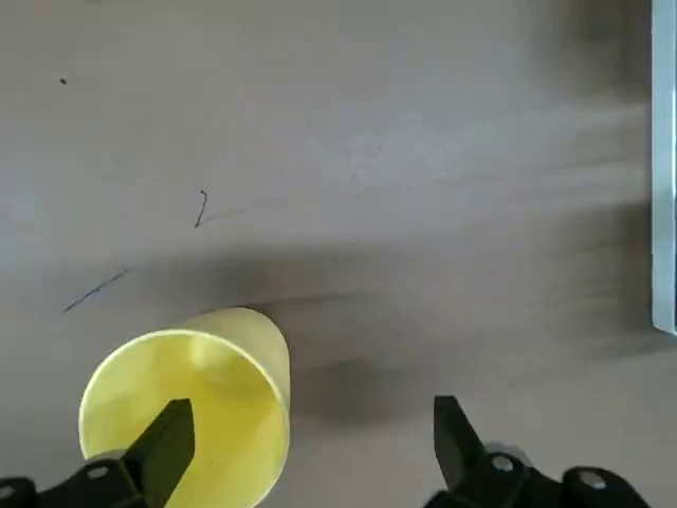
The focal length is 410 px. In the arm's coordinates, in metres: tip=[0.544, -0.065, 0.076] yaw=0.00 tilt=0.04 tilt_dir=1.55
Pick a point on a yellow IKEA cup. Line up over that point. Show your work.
Yellow IKEA cup: pixel (224, 360)
Where the gripper would land: (324, 344)
Offset right in the image: about -0.055 m
Offset up in the image: about -0.007 m
Image right, in the arm's axes = (cos(yaw), sin(yaw)) = (cos(0.00), sin(0.00)) = (1.000, 0.000)
Image up, in the arm's axes = (-sin(yaw), cos(yaw)) = (0.000, 1.000)
Move = offset right * image right + offset up * image up = -0.055 * (1.000, 0.000) + (-0.007) * (0.000, 1.000) = (-0.055, -0.007) m
New position = tip + move = (0.544, -0.065) + (-0.055, -0.007) = (0.489, -0.072) m
Length of the move = sqrt((-0.055)^2 + (-0.007)^2) = 0.055 m
Lined up before the move (within 0.02 m)? 0.055 >= 0.02, so no
